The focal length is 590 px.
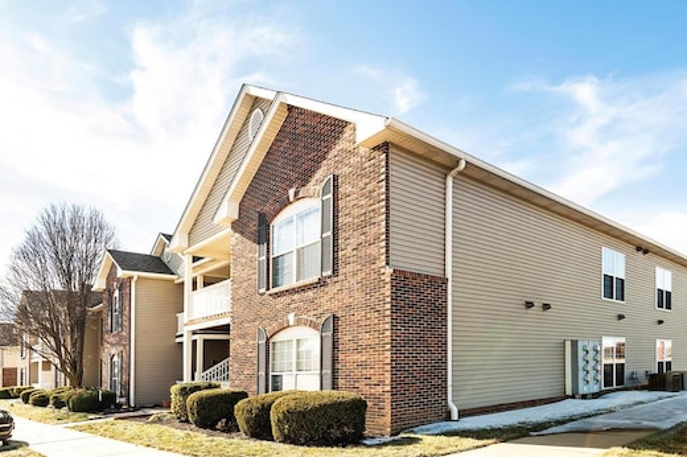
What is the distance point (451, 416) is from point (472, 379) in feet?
4.06

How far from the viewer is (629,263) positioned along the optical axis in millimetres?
21307

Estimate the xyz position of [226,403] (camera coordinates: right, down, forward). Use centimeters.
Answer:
(-285, 427, 1434)

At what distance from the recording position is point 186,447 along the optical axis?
37.1 feet

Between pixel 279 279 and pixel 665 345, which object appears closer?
pixel 279 279

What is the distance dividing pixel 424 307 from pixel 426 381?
153cm

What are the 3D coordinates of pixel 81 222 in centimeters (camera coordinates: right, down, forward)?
(-1349, -30, 3035)

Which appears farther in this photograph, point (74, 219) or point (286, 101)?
point (74, 219)

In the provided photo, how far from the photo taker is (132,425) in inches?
626

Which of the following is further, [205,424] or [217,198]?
[217,198]

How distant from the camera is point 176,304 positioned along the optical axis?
27.0 metres

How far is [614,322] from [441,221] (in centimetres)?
999

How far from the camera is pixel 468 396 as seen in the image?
1332 centimetres

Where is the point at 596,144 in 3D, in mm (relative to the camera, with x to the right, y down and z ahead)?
(7153, -2369, 16866)

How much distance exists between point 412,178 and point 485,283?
3374 mm

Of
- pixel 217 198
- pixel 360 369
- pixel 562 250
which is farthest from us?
pixel 217 198

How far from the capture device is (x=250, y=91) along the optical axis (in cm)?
1924

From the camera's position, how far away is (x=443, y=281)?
13.0 metres

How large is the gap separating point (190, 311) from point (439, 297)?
42.1ft

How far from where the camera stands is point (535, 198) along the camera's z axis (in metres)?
15.9

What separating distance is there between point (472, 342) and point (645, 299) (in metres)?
11.8

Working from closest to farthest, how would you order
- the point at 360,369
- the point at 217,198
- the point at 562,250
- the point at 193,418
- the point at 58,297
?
the point at 360,369, the point at 193,418, the point at 562,250, the point at 217,198, the point at 58,297

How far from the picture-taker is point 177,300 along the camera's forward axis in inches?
1067
